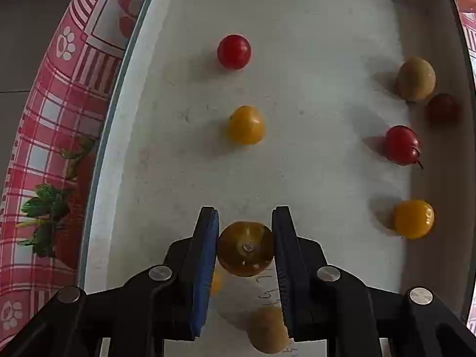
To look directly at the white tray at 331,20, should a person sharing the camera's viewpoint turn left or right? right
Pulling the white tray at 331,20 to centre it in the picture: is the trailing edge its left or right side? right
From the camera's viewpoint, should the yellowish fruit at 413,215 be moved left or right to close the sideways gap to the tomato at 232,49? left
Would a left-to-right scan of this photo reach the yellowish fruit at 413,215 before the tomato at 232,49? no
